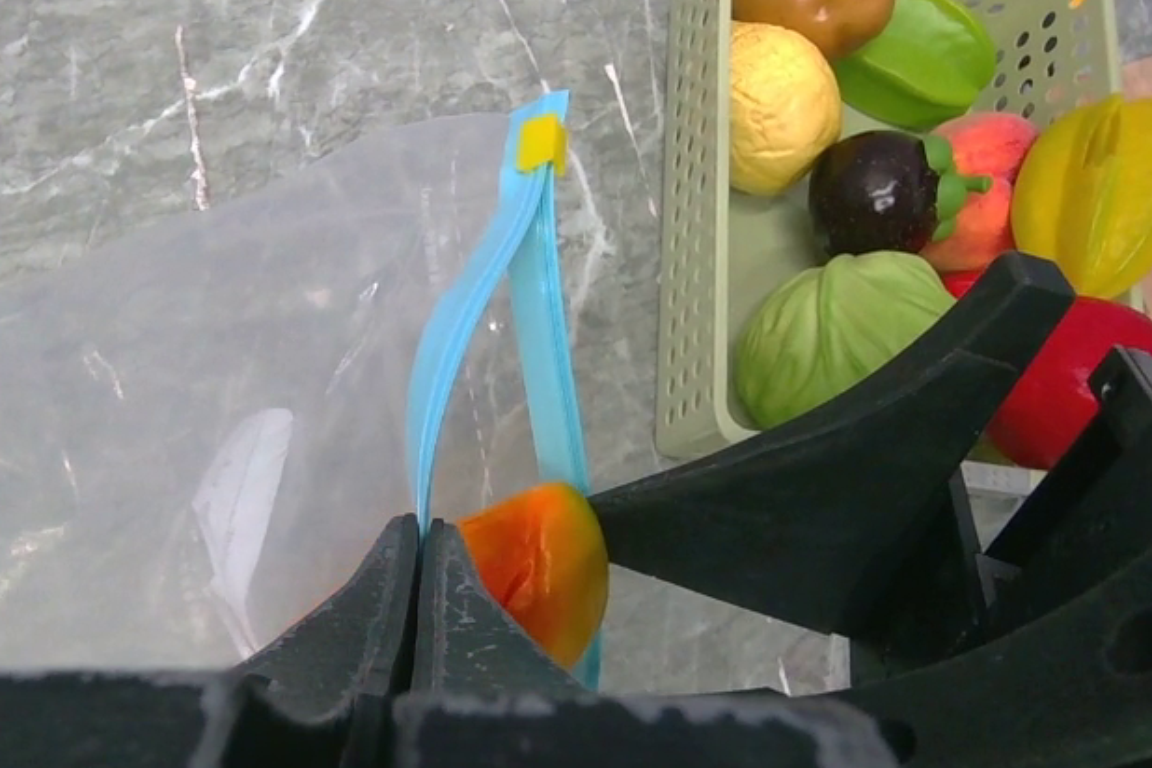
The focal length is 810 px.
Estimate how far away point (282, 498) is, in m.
0.36
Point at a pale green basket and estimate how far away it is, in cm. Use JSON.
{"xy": [763, 232], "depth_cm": 42.9}
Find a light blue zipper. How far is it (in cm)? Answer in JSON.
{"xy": [515, 252], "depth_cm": 18.7}
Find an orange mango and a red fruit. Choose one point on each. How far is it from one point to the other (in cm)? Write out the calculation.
Orange mango: pixel (532, 539), depth ≈ 18.7 cm
Red fruit: pixel (1042, 418), depth ≈ 32.2 cm
Difference across the image ≈ 22.1 cm
Depth difference = 32.2 − 18.7 = 13.5 cm
Straight-line distance = √(difference across the image² + depth difference²) = √(22.1² + 13.5²) = 25.9 cm
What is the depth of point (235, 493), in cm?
35.8
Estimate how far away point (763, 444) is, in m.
0.19
